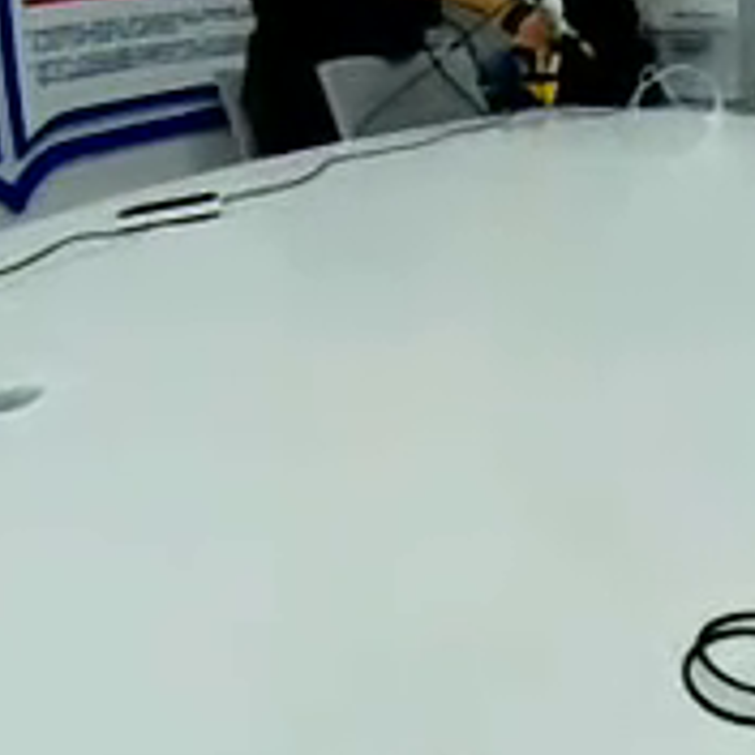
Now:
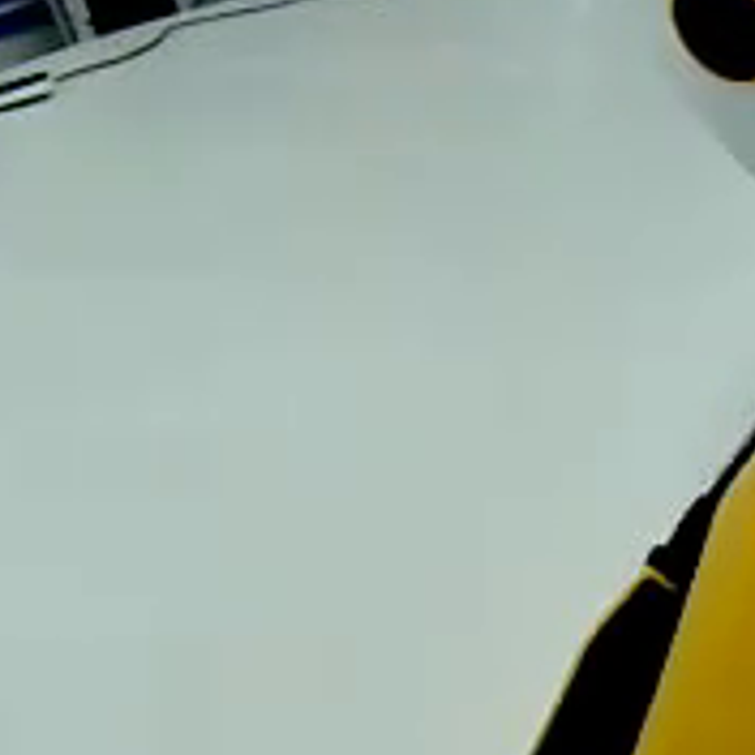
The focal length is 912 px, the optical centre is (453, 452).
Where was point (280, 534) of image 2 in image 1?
[360, 605]
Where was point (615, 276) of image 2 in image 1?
[663, 434]
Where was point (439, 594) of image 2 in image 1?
[465, 659]
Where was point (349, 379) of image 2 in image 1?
[433, 499]
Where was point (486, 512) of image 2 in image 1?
[513, 607]
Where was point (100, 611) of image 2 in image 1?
[219, 642]
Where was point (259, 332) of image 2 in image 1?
[370, 454]
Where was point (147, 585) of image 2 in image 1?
[256, 629]
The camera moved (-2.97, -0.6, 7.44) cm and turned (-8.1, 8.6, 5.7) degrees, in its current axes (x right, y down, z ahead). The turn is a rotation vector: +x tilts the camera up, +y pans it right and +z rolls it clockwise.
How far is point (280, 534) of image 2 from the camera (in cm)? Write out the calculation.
Match in image 1: (360, 605)
Lens distortion: small
With the camera's turn undone = (360, 605) rotated by (8.1, -8.6, -5.7) degrees = (230, 492)
Disparity in x = 230 - 280 = -50 px
Pixels from centre = 230 - 453 = -223 px
Depth = (focal length × move right - pixels from centre × move ahead) / disparity = (912 × (-2.97) - (-223) × 7.44) / (-50) = (-2708.64 - (-1659.12)) / (-50) = -1049.52 / (-50) = 21.0 cm
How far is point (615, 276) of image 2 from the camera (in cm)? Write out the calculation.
Match in image 1: (663, 434)
Lens distortion: small
With the camera's turn undone = (663, 434) rotated by (8.1, -8.6, -5.7) degrees = (515, 292)
Disparity in x = 515 - 615 = -100 px
Pixels from centre = 515 - 453 = 62 px
Depth = (focal length × move right - pixels from centre × move ahead) / disparity = (912 × (-2.97) - 62 × 7.44) / (-100) = (-2708.64 - 461.28) / (-100) = -3169.92 / (-100) = 31.7 cm
